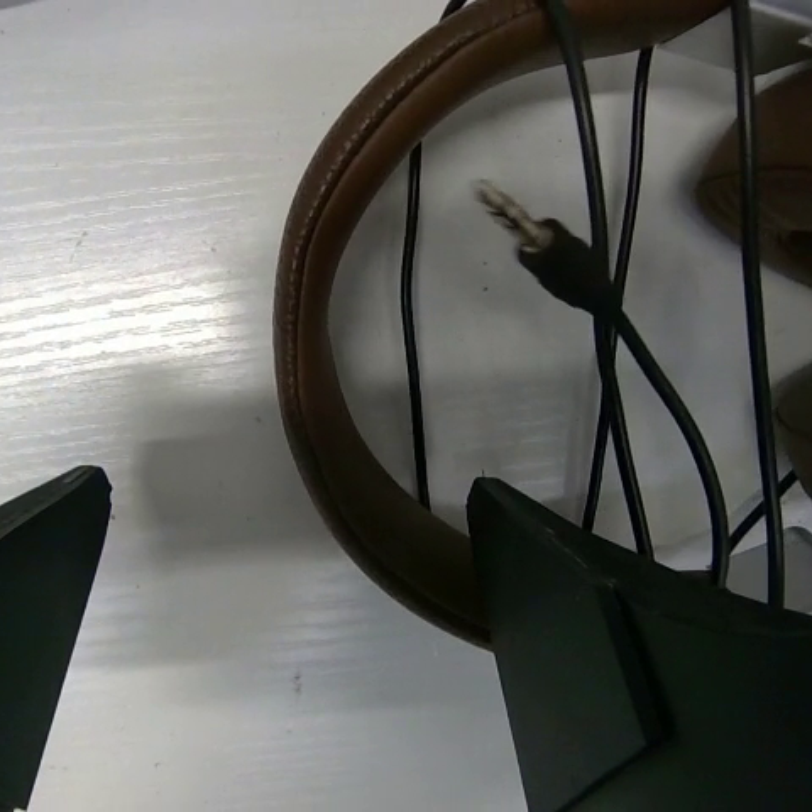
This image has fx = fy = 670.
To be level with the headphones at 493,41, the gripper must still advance 0.039 m.
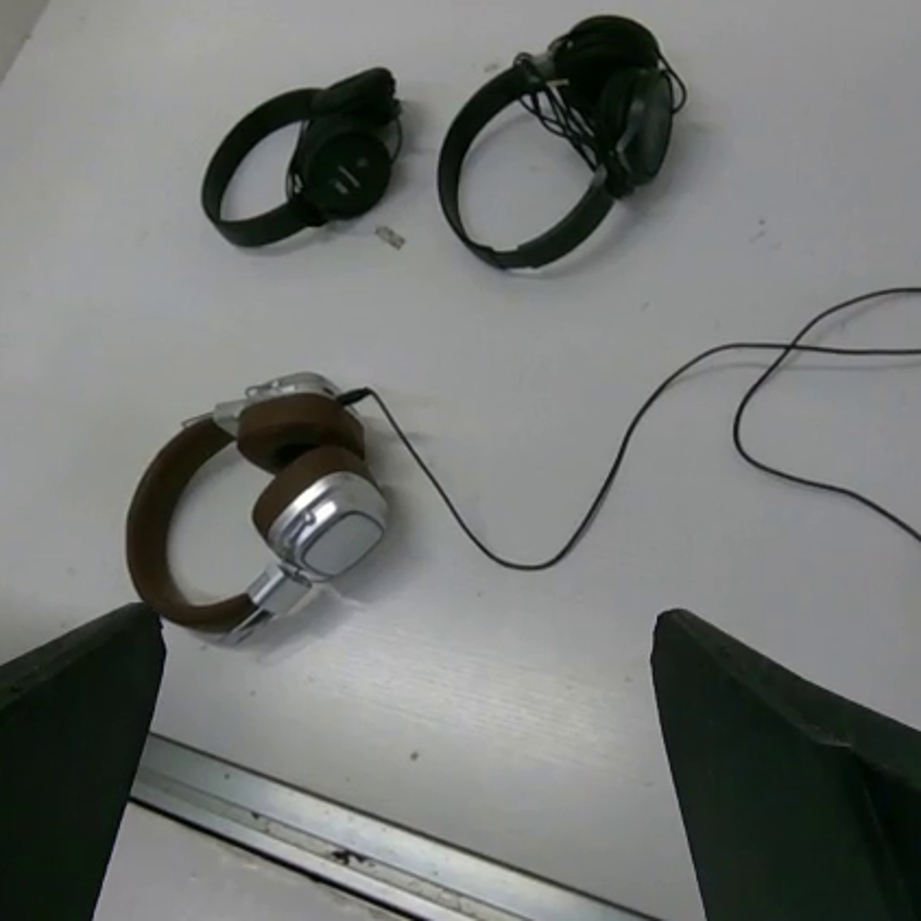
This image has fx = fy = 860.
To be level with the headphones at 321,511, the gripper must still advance 0.233 m.
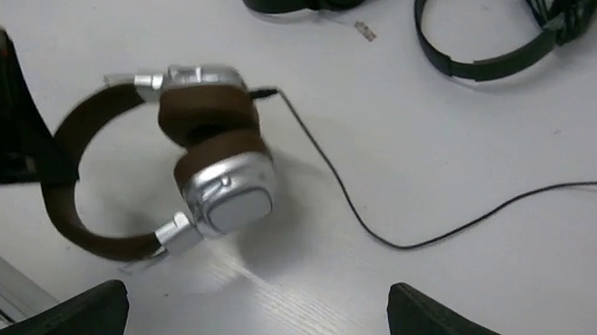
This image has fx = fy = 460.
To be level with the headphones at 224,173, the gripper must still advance 0.136 m.
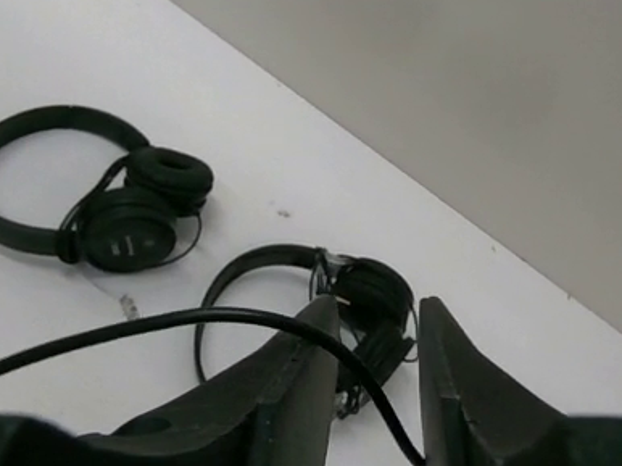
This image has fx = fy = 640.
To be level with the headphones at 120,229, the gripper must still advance 0.206 m.
